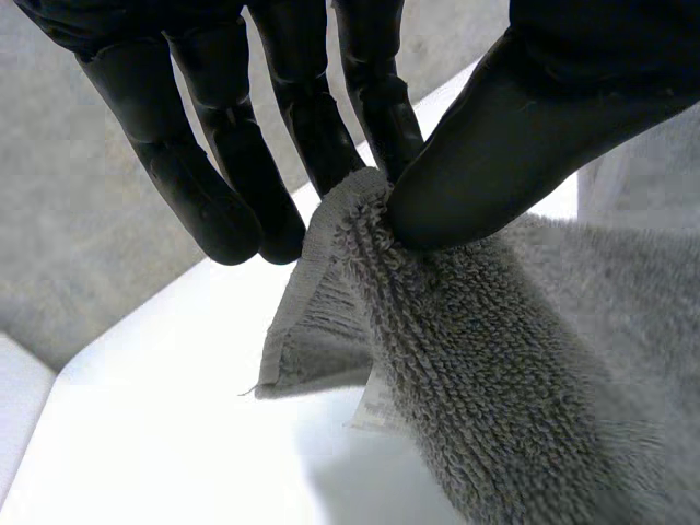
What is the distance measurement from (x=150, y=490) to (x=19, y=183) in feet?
1.593

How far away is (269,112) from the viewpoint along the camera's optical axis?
66.7 cm

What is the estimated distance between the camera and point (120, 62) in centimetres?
10.4

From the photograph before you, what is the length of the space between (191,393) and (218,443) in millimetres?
88

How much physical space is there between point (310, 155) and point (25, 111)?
59.1 cm

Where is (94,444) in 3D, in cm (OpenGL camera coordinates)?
(-24.0, -16.7, -39.9)

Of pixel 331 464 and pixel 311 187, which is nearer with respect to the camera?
pixel 331 464

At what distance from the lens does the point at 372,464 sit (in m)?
0.221

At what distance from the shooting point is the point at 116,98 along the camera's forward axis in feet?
0.363

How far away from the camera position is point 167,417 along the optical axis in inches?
14.39

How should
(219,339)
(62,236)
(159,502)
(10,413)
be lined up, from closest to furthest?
(159,502) < (219,339) < (10,413) < (62,236)

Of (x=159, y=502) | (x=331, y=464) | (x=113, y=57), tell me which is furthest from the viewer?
(x=159, y=502)

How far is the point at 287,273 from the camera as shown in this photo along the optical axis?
46.4cm

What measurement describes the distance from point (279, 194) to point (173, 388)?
1.065 feet

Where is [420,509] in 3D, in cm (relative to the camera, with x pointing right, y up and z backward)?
(3.1, -10.8, -19.0)

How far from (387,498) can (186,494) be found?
0.151 m

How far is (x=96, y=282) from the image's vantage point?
641 mm

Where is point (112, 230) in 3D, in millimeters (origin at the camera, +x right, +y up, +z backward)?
(-352, 53, -628)

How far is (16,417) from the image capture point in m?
0.515

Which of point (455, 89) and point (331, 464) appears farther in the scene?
point (455, 89)

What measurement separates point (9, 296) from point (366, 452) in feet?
2.034

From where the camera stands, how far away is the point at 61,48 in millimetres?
546

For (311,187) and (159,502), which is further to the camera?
(311,187)
